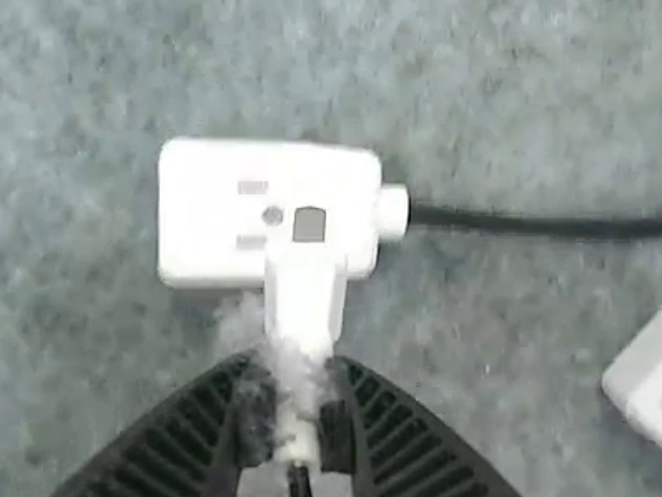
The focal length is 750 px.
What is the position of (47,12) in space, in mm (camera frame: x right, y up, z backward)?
(-65, 54, -175)

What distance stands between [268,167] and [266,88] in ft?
0.087

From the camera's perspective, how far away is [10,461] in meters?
0.194

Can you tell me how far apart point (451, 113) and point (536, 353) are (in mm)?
66

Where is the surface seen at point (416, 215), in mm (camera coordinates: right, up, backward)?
(21, 8, -182)

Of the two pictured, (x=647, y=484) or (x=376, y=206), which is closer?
(x=376, y=206)

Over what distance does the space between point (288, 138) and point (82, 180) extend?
0.165ft

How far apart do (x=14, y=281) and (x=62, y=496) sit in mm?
104

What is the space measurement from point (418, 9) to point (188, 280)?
0.083 meters

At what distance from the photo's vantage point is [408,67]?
7.08 inches

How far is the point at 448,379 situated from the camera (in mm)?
194

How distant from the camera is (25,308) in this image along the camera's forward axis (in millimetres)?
187

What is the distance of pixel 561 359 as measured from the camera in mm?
194

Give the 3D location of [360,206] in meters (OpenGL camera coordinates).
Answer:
(0.007, 0.009, -0.168)

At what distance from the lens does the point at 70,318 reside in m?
0.188

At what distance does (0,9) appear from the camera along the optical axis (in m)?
0.175

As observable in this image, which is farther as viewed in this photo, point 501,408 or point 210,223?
point 501,408

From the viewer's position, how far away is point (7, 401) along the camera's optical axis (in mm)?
191

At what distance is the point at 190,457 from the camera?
0.104m

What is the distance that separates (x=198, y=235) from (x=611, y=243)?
103 mm
